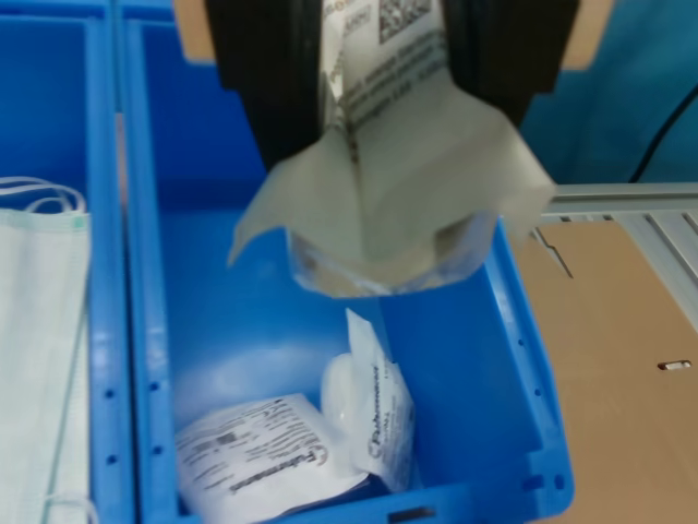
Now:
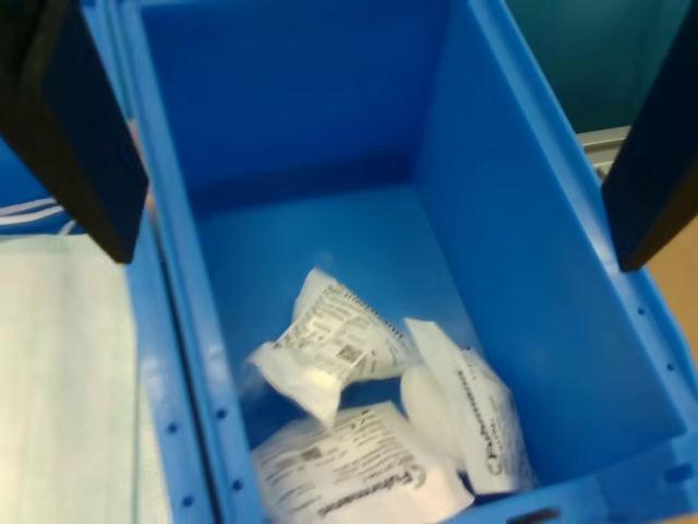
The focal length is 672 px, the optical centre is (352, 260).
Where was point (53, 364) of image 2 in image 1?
[3, 328]
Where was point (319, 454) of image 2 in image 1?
[233, 438]
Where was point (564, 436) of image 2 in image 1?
[452, 445]
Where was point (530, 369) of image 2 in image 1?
[432, 384]
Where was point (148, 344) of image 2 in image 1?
[101, 318]
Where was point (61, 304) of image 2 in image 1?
[17, 274]
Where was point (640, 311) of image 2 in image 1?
[520, 343]
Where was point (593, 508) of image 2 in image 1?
[465, 507]
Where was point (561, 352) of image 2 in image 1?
[457, 371]
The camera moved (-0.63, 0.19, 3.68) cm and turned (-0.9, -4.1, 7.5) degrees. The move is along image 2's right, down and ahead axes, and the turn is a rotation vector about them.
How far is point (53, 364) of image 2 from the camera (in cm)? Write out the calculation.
Same point in image 1: (3, 328)
Lens distortion: small
Without the rotation = (3, 328) rotated by (0.9, 4.1, -7.5) degrees = (73, 356)
Shift in x = 73 - 53 = 20 px
Pixels from centre = 73 - 352 = -279 px
Depth = (focal length × move right - pixels from centre × move ahead) / shift = (672 × (-0.63) - (-279) × 3.68) / 20 = (-423.36 - (-1026.72)) / 20 = 603.36 / 20 = 30.2 cm
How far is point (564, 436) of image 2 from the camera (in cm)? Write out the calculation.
Same point in image 1: (452, 445)
Lens distortion: small
Without the rotation = (452, 445) rotated by (0.9, 4.1, -7.5) degrees = (524, 418)
Shift in x = 524 - 564 = -40 px
Pixels from centre = 524 - 352 = 172 px
Depth = (focal length × move right - pixels from centre × move ahead) / shift = (672 × (-0.63) - 172 × 3.68) / (-40) = (-423.36 - 632.96) / (-40) = -1056.32 / (-40) = 26.4 cm
